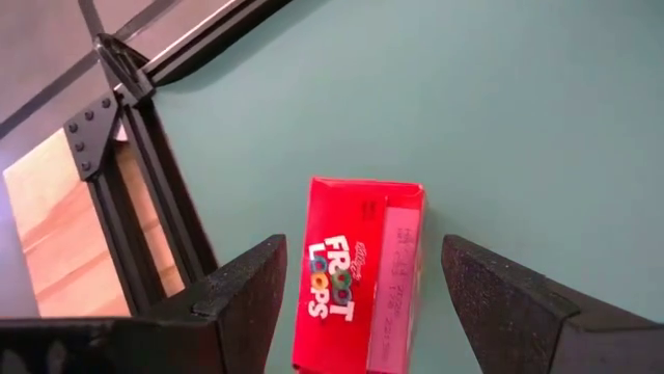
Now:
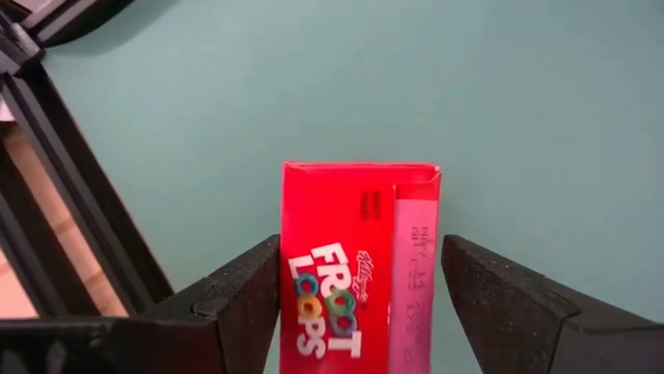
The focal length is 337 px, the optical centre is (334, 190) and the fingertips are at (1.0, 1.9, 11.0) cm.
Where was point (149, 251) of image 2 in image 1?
[210, 247]
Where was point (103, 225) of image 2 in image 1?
[179, 225]
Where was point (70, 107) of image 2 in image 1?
[167, 131]
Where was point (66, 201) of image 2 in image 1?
[155, 204]
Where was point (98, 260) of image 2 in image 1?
[172, 254]
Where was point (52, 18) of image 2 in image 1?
[164, 65]
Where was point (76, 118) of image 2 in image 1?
[170, 139]
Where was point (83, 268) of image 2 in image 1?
[160, 260]
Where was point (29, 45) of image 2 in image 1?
[146, 85]
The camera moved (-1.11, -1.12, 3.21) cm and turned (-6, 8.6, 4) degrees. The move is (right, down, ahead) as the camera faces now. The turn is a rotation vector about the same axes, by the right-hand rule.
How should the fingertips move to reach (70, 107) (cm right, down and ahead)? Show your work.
In image 1: (167, 131)
Lens distortion: small, but the parallax is too slight for a reliable depth
Estimated depth ≈ 22.5 cm
Right of the camera ≈ -17.9 cm
Down from the camera ≈ -5.6 cm
From the fingertips = (right, down, depth) - fingertips = (-17.9, -5.6, 22.5) - (1.0, 1.9, 11.0) = (-18.9, -7.5, 11.5) cm
Between the fingers? no
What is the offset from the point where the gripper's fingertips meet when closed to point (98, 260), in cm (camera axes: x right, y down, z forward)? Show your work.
In image 1: (172, 254)
Lens distortion: small
With the camera's turn undone = (172, 254) rotated by (6, -8.6, -4) degrees = (112, 236)
Parallax in y = 236 - 260 = -24 px
Pixels from centre = 236 - 190 = 46 px
Depth = (focal length * move down - pixels from centre * move ahead) / parallax = (337 * (-1.12) - 46 * 3.21) / (-24) = (-377.44 - 147.66) / (-24) = -525.1 / (-24) = 21.9 cm
Right of the camera ≈ -15.6 cm
Down from the camera ≈ 4.6 cm
From the fingertips = (right, down, depth) - fingertips = (-15.6, 4.6, 21.9) - (1.0, 1.9, 11.0) = (-16.6, 2.7, 10.9) cm
Between the fingers? no
